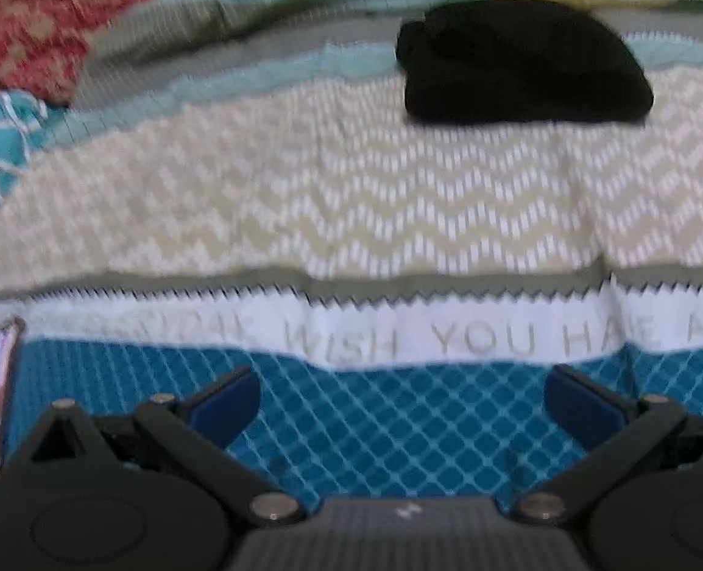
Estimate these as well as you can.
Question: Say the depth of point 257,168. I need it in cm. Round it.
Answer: 35 cm

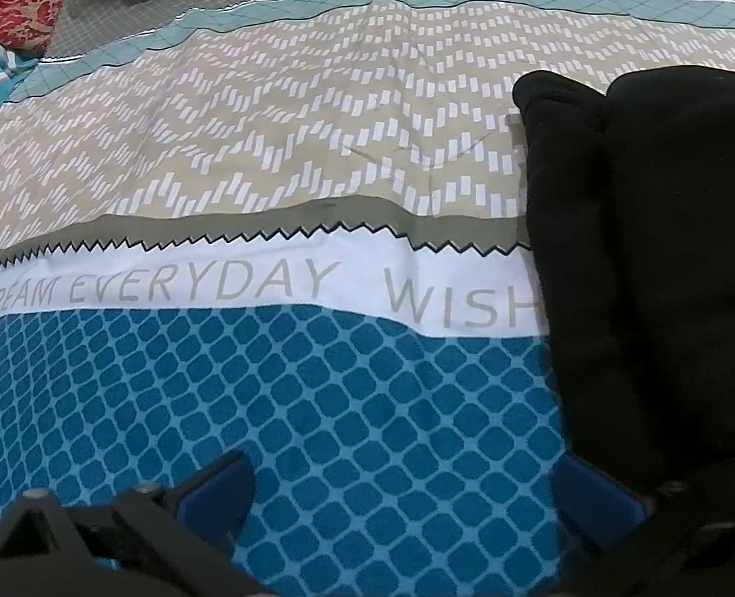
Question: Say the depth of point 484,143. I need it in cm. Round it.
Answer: 25 cm

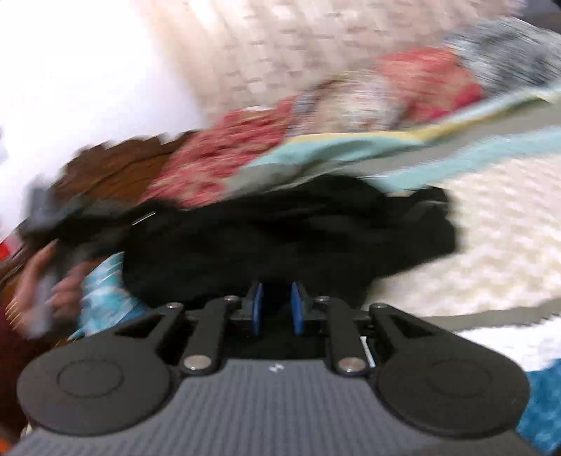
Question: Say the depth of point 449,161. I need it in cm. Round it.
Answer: 40 cm

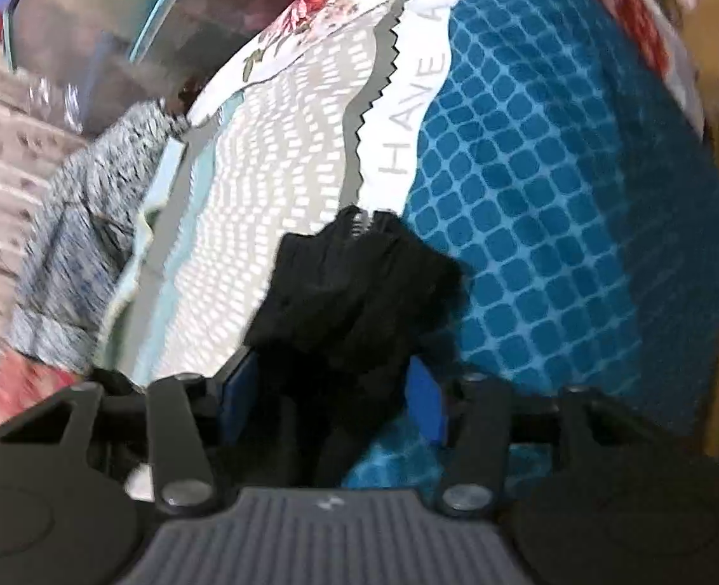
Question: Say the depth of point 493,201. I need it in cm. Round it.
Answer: 16 cm

